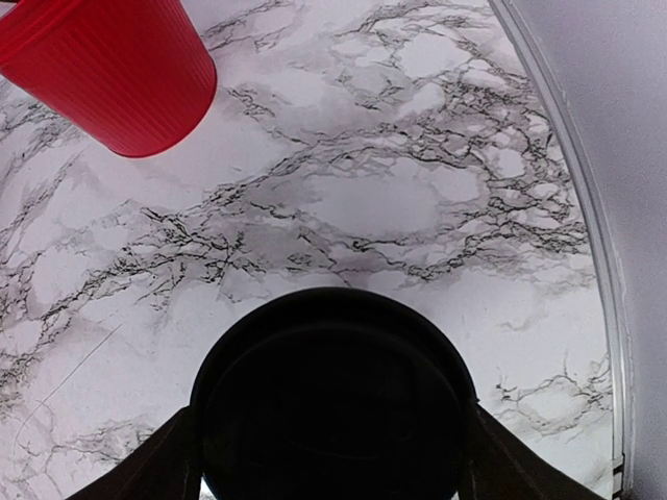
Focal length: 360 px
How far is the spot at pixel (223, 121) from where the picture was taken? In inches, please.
The depth is 9.1in.
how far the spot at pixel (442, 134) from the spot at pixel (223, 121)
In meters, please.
The distance is about 0.148m.
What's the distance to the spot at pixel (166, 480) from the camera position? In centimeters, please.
Looks like 7.0cm.
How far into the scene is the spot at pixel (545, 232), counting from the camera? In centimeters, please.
That's 20.9cm.
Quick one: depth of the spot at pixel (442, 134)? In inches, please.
It's roughly 8.7in from the lens.
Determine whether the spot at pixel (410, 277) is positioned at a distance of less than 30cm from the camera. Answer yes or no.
Yes.
